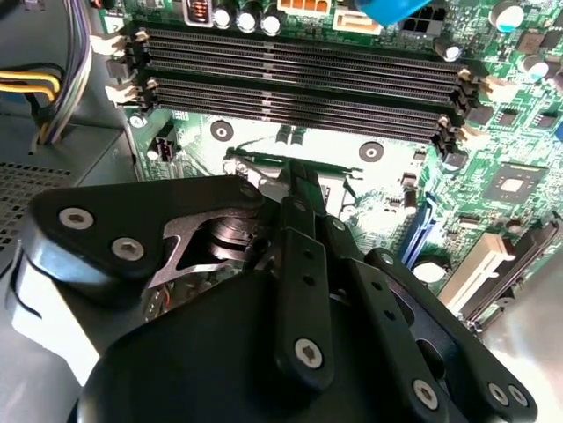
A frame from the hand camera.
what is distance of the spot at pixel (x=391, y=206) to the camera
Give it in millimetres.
Approximately 196 mm.
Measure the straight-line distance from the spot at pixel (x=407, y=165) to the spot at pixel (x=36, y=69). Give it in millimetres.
Approximately 166 mm.
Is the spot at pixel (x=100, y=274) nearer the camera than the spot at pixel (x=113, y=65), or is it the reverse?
The spot at pixel (x=100, y=274).
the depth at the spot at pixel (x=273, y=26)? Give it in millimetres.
Approximately 126 mm.
